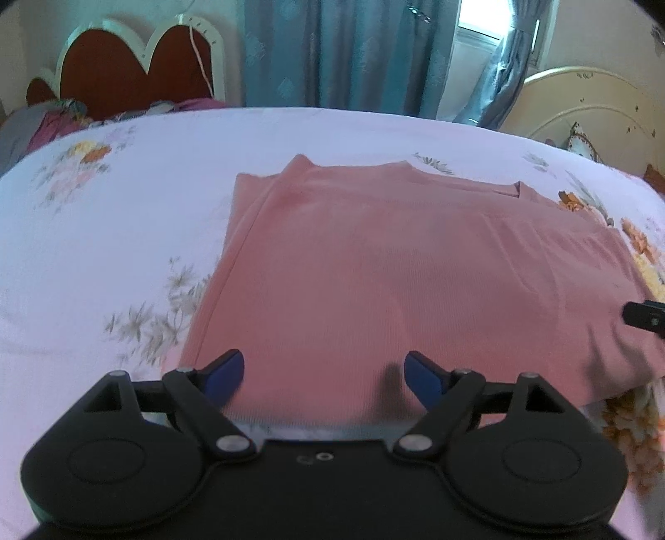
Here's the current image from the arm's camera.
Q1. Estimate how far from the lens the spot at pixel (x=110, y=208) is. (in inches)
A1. 11.3

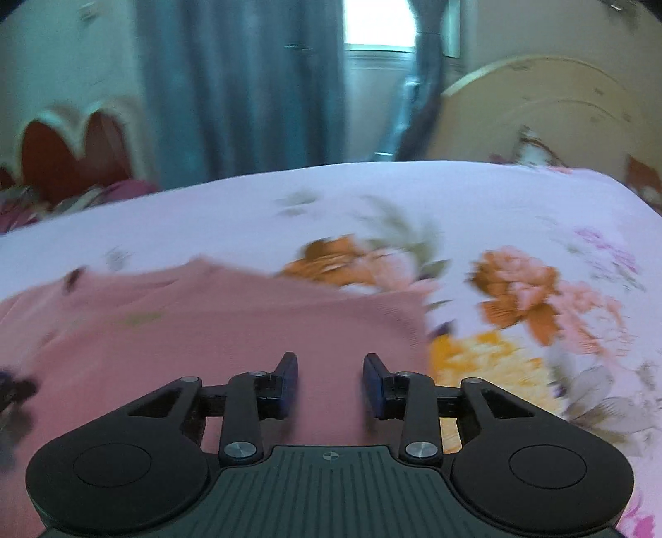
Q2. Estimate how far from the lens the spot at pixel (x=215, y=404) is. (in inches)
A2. 3.4

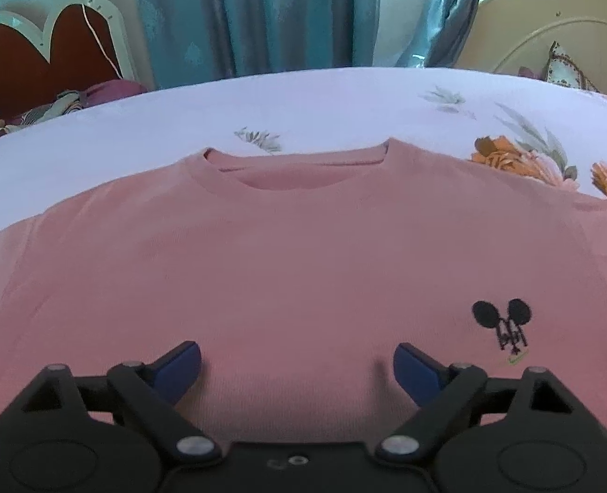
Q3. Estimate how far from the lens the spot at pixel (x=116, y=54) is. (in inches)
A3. 42.8

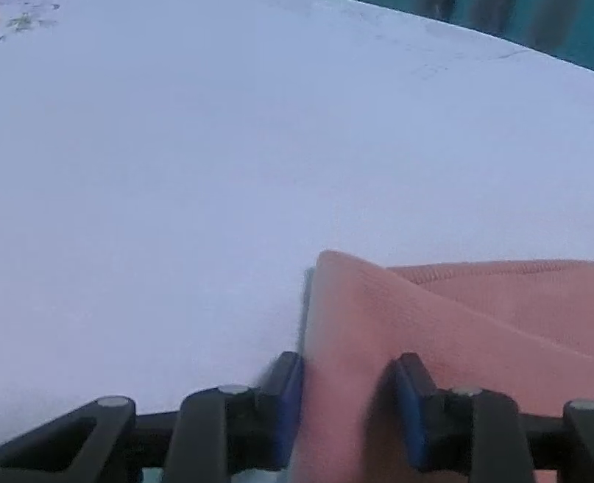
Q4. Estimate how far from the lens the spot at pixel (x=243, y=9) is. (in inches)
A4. 13.5

